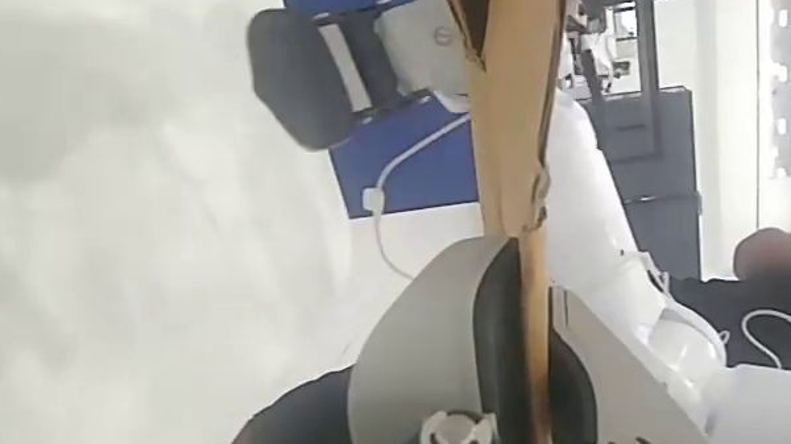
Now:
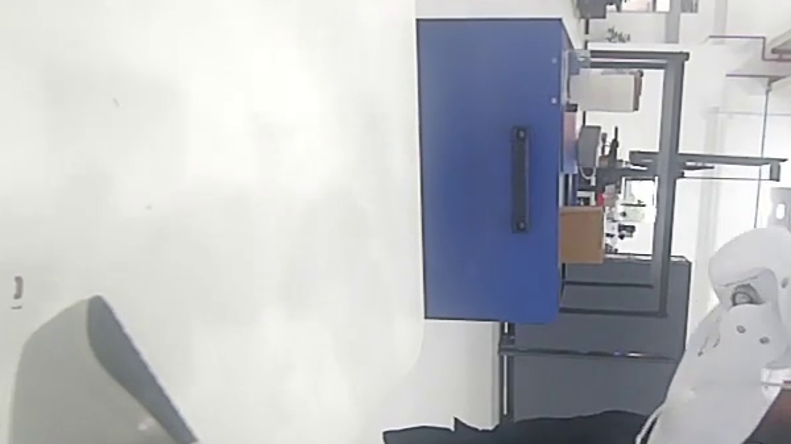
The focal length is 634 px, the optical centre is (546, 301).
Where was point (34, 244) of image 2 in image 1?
out of view
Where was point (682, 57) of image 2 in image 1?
out of view
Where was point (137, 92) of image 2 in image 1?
out of view
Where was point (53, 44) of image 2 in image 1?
out of view
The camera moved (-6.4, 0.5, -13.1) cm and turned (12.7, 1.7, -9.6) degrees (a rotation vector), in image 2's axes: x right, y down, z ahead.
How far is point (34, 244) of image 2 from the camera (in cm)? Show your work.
In image 1: out of view, so can't triangulate
Depth ≈ 22.3 cm
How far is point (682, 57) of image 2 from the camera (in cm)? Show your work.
In image 1: out of view, so can't triangulate
Depth ≈ 182.3 cm
